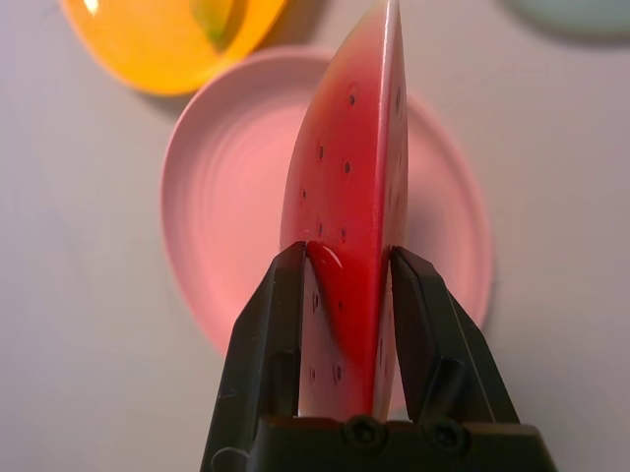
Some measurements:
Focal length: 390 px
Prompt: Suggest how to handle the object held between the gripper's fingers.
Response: Hold it steady and lower it gently.

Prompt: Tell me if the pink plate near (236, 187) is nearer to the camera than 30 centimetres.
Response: Yes.

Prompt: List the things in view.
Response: A watermelon wedge in a black gripper, a pink plate, an orange dish with something green and yellow in it, and part of a pale green object.

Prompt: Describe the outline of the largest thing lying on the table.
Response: Round

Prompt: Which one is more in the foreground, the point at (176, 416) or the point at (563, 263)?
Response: The point at (563, 263).

